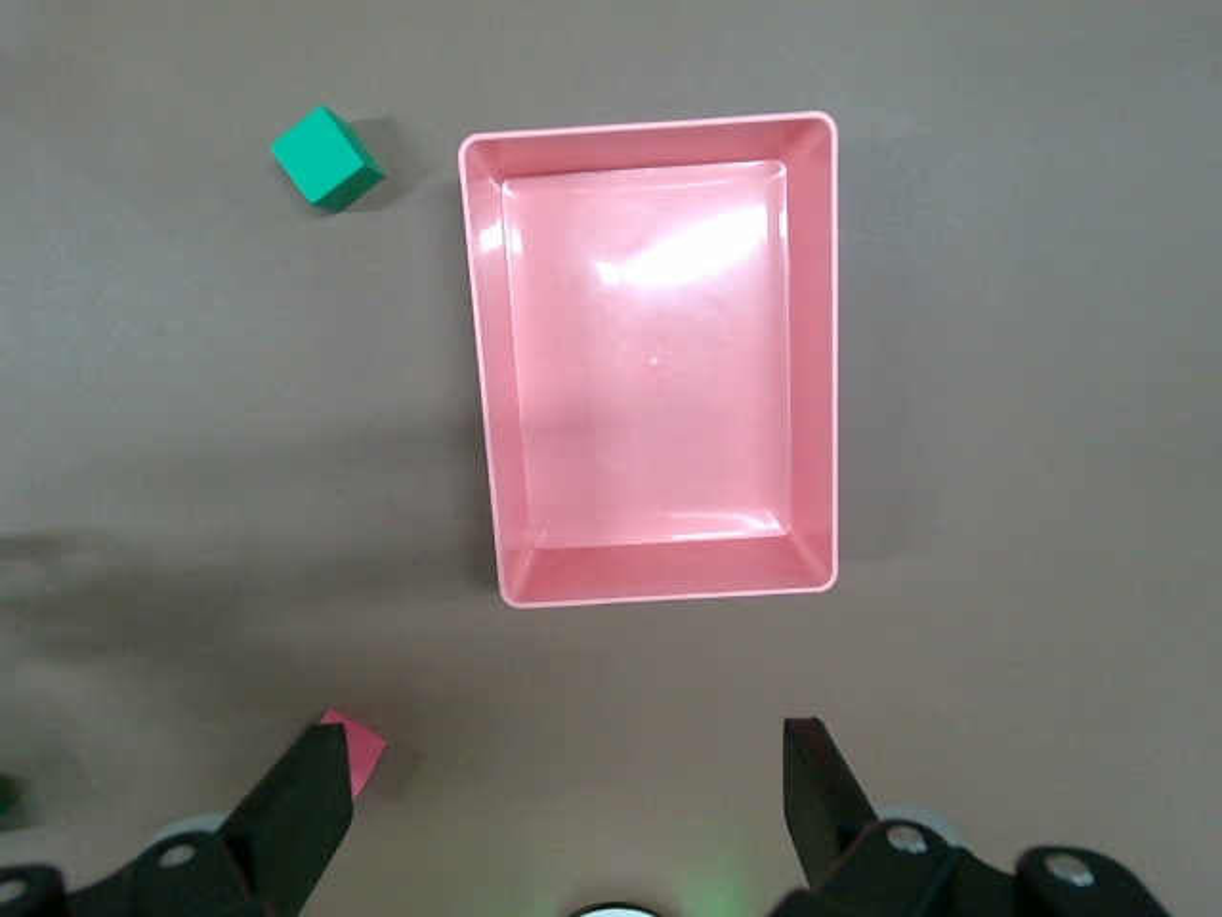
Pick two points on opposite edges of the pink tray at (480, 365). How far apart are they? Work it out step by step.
Actual span ≈ 32.5 cm
Edges: (646, 126), (677, 596)
Span in the image = √((677 − 646)² + (596 − 126)²) = 471 px
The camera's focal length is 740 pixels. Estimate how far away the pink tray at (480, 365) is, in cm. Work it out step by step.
Distance from the camera = focal length × actual span / span in the image = 740 × 32.5 / 471 = 51.1 cm
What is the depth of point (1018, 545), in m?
0.622
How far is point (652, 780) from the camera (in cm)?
67.5
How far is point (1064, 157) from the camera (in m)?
0.555
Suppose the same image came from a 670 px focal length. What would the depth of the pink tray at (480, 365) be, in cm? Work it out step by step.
Distance from the camera = focal length × actual span / span in the image = 670 × 32.5 / 471 = 46.2 cm
